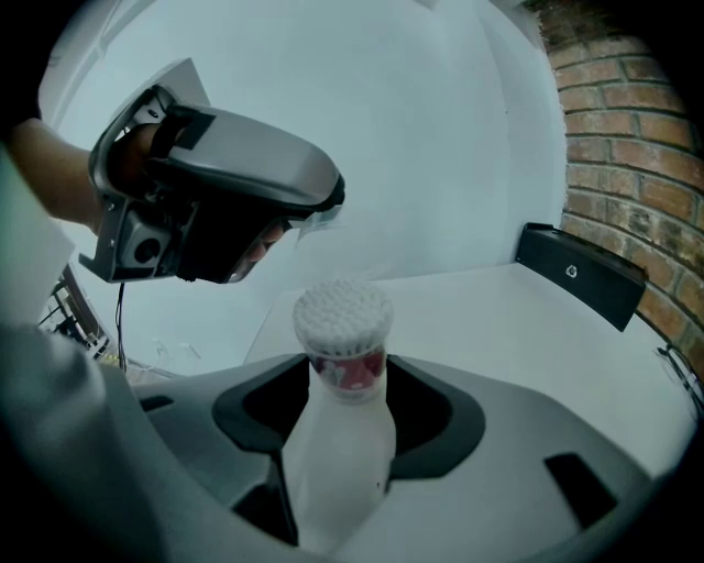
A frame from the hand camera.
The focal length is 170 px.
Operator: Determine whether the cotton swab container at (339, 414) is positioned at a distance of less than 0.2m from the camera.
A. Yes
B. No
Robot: A
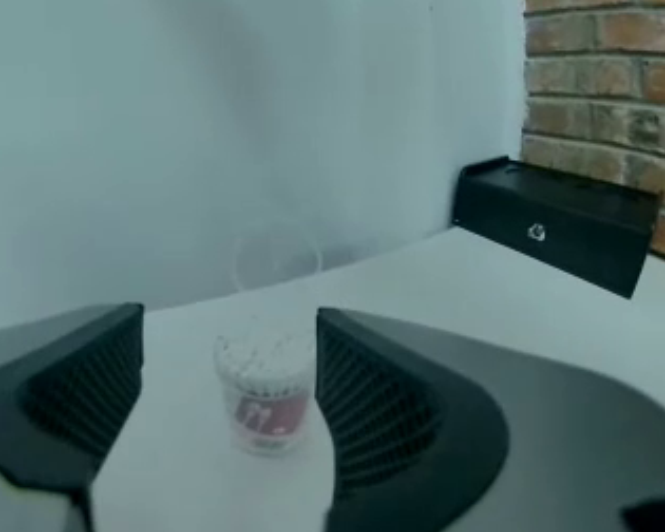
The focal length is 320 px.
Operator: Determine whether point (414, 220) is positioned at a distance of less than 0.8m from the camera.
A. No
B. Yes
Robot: B
